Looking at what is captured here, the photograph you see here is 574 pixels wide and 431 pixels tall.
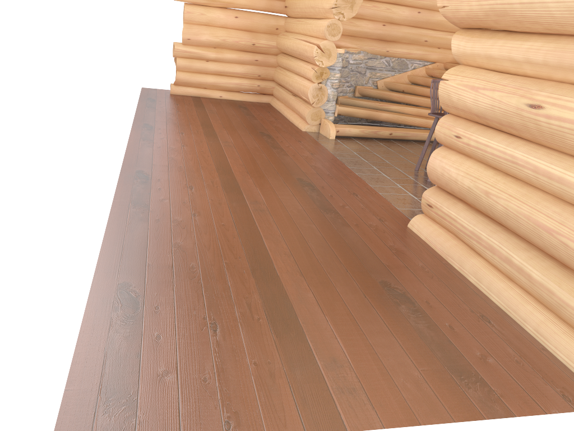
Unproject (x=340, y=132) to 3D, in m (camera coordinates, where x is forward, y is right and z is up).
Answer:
(8.91, 0.96, 1.48)

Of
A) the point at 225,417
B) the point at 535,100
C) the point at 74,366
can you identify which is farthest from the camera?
the point at 535,100

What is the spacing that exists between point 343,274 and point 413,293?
551mm

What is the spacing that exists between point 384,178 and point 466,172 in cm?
245

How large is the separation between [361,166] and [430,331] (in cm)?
419

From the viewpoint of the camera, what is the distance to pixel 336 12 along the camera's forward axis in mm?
8238

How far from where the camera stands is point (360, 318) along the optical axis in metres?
3.36

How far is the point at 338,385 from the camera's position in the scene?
8.84 feet

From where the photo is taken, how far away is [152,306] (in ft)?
10.5

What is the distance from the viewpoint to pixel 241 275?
3.71 meters

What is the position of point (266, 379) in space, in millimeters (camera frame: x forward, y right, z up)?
(2669, -110, -877)

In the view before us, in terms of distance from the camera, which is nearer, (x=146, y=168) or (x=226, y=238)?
(x=226, y=238)

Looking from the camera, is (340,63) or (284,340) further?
(340,63)

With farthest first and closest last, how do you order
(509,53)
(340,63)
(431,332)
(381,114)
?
(381,114), (340,63), (509,53), (431,332)

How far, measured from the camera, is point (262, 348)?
9.57 ft

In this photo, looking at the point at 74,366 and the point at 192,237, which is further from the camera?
the point at 192,237

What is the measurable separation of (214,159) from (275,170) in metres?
0.85

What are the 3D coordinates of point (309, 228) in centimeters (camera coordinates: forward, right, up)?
(476, 21, -12)

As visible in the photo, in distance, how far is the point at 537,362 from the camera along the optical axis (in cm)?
312

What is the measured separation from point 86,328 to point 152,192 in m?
2.46

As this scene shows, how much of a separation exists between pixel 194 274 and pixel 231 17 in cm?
886

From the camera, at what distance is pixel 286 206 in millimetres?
5245

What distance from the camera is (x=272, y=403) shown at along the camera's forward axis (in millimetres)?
2502
